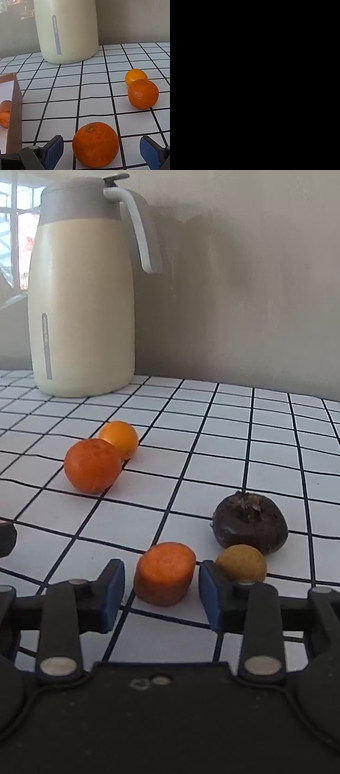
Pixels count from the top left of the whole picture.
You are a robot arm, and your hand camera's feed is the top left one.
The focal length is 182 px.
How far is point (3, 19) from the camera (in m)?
0.435
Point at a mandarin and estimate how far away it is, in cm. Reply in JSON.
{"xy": [95, 145], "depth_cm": 14.8}
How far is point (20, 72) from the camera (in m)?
0.360
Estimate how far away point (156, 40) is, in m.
0.494
